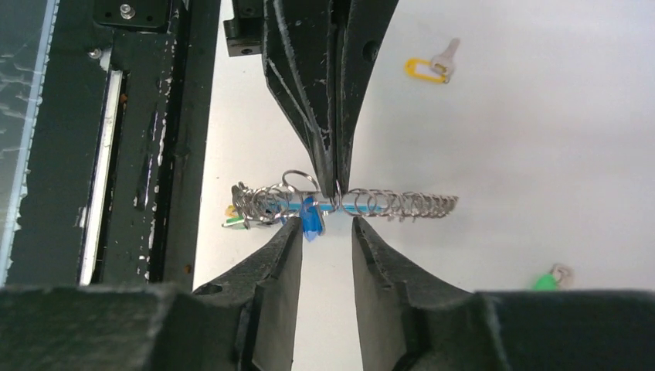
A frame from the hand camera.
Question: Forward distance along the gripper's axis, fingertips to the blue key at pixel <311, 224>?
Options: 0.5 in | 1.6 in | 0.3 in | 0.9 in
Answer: 0.9 in

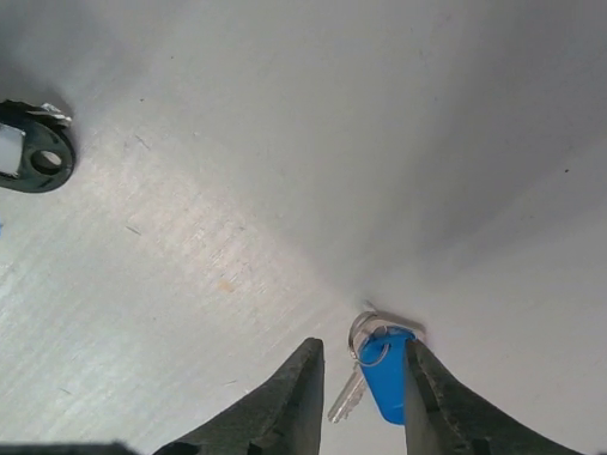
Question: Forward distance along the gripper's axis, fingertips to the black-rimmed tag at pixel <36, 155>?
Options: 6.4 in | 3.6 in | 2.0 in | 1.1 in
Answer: 1.1 in

